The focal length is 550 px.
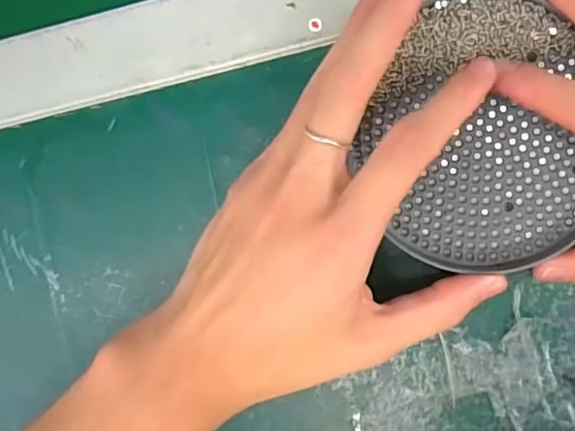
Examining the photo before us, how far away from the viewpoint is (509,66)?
199 mm

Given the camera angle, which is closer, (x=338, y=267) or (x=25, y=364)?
(x=338, y=267)

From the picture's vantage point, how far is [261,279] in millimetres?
206

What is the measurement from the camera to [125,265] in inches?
10.82

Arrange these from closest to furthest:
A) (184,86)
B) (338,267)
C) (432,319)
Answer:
(338,267) → (432,319) → (184,86)

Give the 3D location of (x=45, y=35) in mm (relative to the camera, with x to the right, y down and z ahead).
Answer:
(-111, -84, 268)

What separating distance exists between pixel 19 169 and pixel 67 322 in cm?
7.7

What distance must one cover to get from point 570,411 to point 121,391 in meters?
0.185

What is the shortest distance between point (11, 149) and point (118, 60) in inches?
2.63

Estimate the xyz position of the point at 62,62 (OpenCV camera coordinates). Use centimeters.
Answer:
(-10.3, -7.3, 27.0)

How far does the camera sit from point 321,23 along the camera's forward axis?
0.240m

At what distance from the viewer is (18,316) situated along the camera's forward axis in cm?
29.2

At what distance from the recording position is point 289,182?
20.0 cm

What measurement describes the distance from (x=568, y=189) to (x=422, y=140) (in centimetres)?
7.7

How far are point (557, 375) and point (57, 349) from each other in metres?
0.234

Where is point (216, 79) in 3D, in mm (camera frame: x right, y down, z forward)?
(-31, -63, 255)

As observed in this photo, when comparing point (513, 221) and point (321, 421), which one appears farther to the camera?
point (321, 421)

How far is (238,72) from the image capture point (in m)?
0.252

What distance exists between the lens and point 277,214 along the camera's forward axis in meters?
0.202

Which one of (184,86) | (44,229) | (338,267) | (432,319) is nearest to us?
(338,267)

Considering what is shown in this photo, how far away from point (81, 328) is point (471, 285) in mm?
185

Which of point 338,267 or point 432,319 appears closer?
point 338,267

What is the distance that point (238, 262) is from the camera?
213 millimetres
